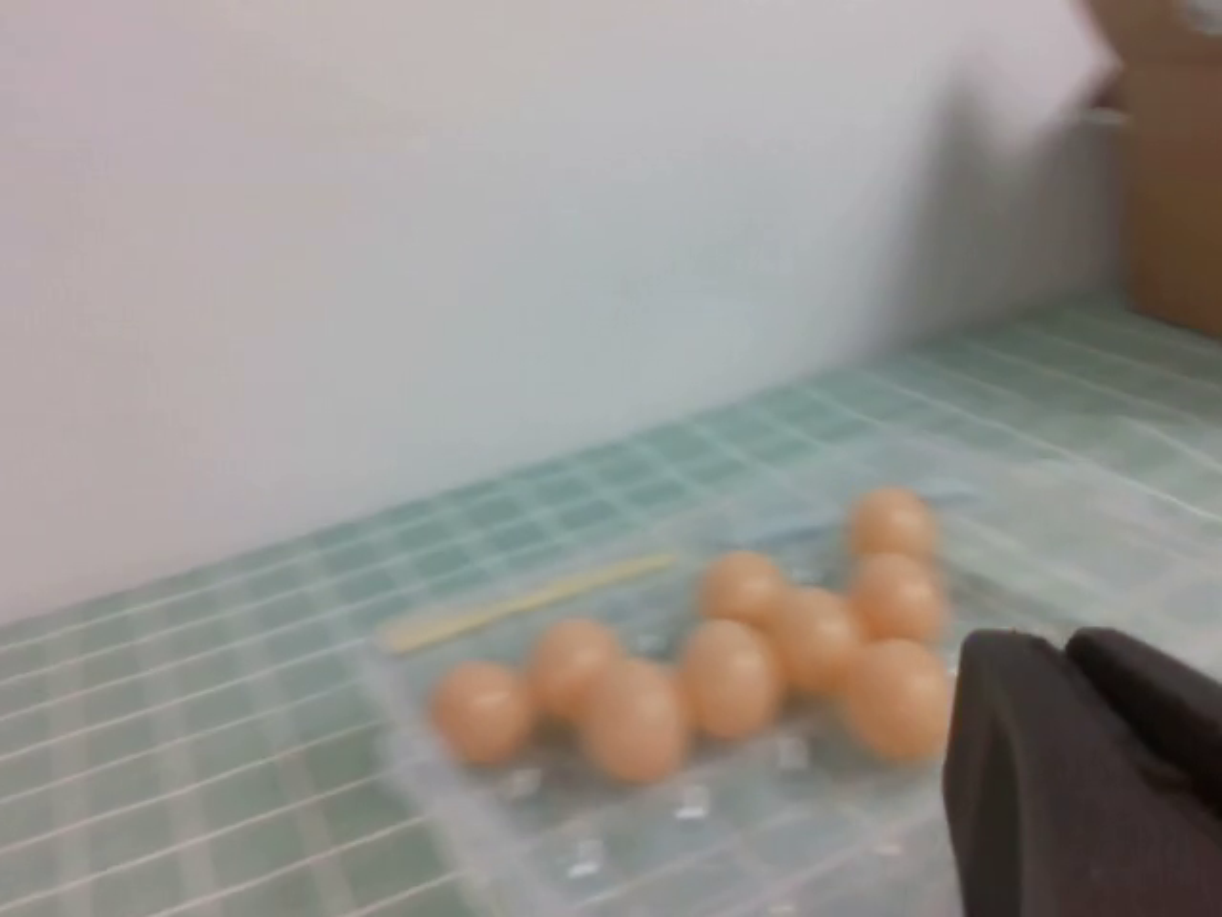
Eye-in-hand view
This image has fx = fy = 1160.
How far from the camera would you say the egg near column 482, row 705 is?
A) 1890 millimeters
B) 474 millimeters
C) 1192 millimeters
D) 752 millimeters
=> B
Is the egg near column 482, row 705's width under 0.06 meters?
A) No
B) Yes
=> B
